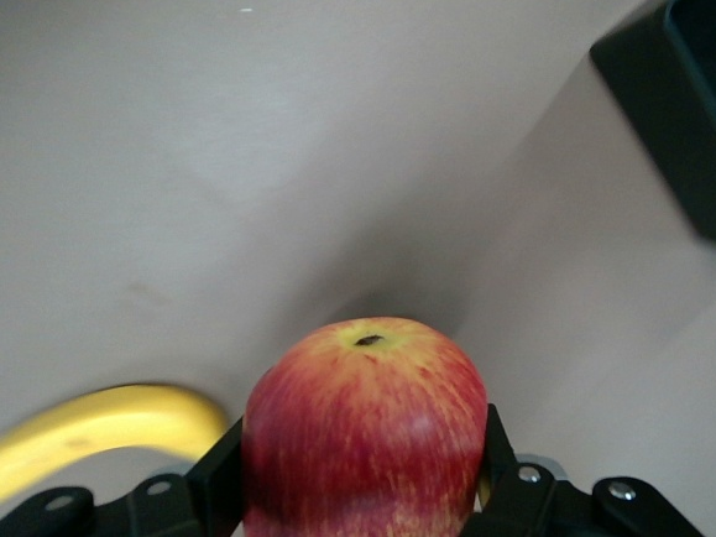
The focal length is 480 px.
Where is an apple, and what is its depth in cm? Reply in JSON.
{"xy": [364, 426], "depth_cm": 11.2}
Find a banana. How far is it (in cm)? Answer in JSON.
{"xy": [166, 418], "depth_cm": 34.5}
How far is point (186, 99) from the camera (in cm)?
34.8
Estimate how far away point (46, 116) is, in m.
0.33
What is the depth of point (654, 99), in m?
0.37
